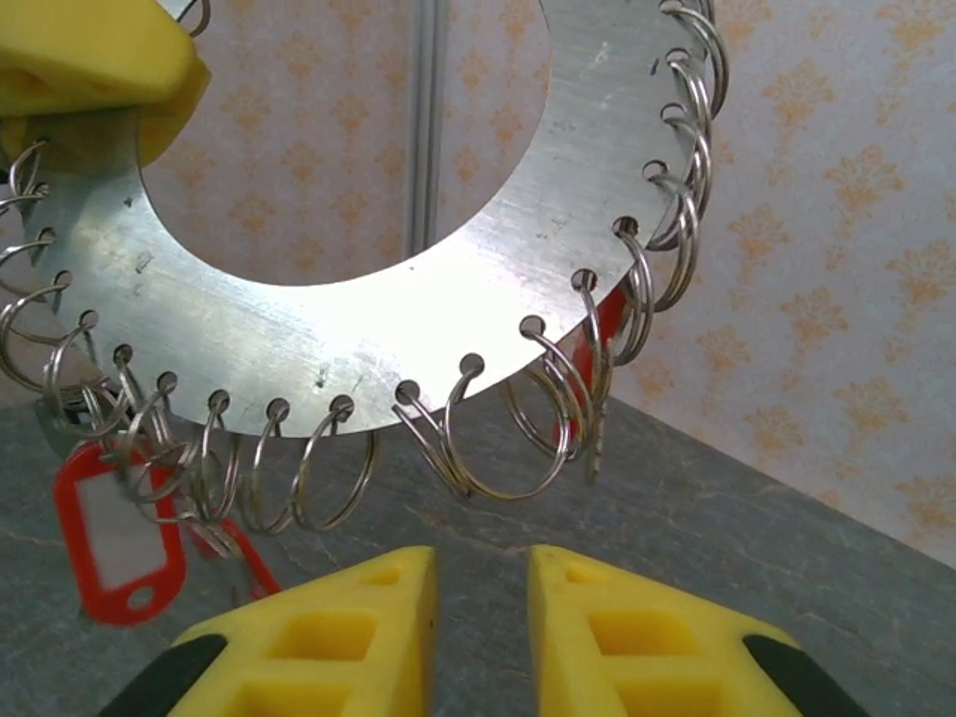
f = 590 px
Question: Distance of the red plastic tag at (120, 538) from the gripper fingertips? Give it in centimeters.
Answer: 9.1 centimeters

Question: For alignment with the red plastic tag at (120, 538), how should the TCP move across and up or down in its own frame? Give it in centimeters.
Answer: 8.3 centimeters left and 2.2 centimeters down

